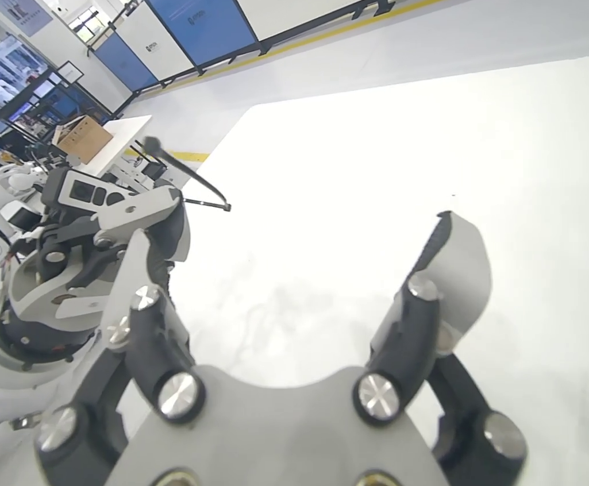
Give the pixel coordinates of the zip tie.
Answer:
(191, 173)

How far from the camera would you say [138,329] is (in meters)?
0.08

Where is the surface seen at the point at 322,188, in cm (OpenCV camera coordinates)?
(4.3, -8.6, 38.1)

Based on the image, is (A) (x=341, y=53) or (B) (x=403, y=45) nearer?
(B) (x=403, y=45)

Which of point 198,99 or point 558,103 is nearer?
point 558,103

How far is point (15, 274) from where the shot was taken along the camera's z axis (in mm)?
182

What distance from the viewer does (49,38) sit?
10.928ft

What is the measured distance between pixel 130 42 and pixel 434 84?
4.65 m

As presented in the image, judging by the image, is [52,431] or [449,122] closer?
[52,431]

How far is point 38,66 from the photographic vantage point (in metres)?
3.26

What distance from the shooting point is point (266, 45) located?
2.56m

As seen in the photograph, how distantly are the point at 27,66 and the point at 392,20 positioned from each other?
4.53m

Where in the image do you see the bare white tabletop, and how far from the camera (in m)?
(434, 131), 0.327 m

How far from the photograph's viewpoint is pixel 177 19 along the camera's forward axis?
272.8 cm

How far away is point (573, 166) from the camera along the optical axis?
0.23m

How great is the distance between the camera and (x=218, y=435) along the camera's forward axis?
0.197ft

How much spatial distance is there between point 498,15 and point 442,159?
5.822ft

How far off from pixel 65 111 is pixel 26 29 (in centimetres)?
119.5

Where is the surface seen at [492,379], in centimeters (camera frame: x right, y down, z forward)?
(15.4, 10.3, 20.7)
